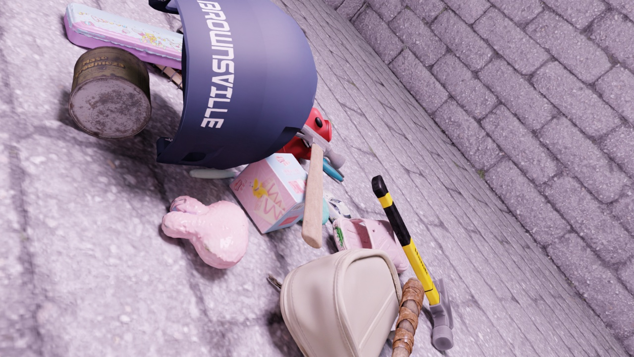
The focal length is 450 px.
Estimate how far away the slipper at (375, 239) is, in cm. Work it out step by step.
Edges: (332, 229), (406, 256)
True span parallel to the image plane ≈ 14.3 cm
Span in the image = sqrt((406 - 332)^2 + (256 - 229)^2) = 79 px
Depth = focal length * true span / span in the image = 450 * 14.3 / 79 = 81.5 cm
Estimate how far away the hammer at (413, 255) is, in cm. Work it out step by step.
Edges: (380, 175), (448, 349)
True span parallel to the image plane ≈ 33.9 cm
Span in the image = sqrt((448 - 380)^2 + (349 - 175)^2) = 187 px
Depth = focal length * true span / span in the image = 450 * 33.9 / 187 = 81.6 cm
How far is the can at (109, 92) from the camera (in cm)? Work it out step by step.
Edges: (109, 46), (109, 138)
True span parallel to the image plane ≈ 11.3 cm
Span in the image = 138 - 46 = 92 px
Depth = focal length * true span / span in the image = 450 * 11.3 / 92 = 55.3 cm
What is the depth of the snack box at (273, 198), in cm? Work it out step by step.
Edges: (251, 163), (293, 225)
True span parallel to the image plane ≈ 11.4 cm
Span in the image = sqrt((293 - 251)^2 + (225 - 163)^2) = 75 px
Depth = focal length * true span / span in the image = 450 * 11.4 / 75 = 68.4 cm
